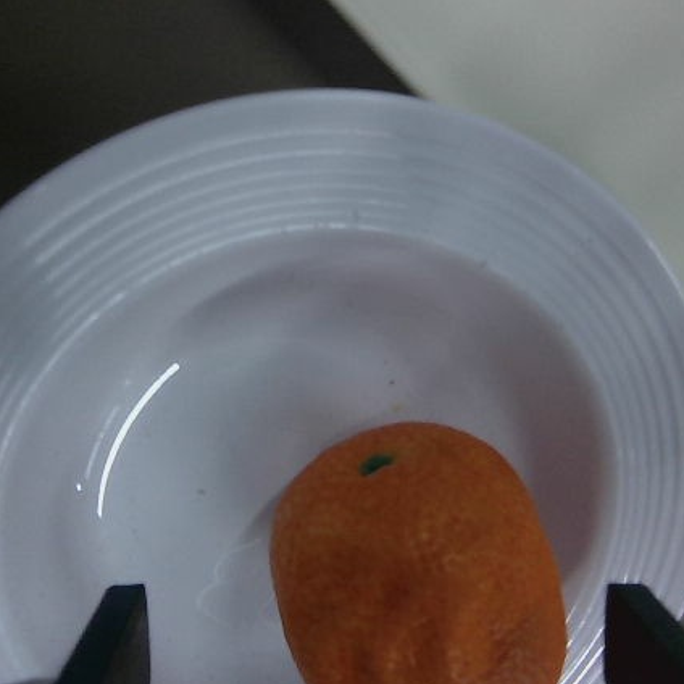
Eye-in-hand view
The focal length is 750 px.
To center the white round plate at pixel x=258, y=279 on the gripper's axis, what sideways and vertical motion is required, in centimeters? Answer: left: 2.7 centimeters, up: 6.8 centimeters
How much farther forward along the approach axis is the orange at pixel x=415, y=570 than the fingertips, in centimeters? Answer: 4.1 centimeters
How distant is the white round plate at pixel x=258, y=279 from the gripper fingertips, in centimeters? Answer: 9.0 centimeters
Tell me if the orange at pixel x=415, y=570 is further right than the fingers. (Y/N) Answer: Y
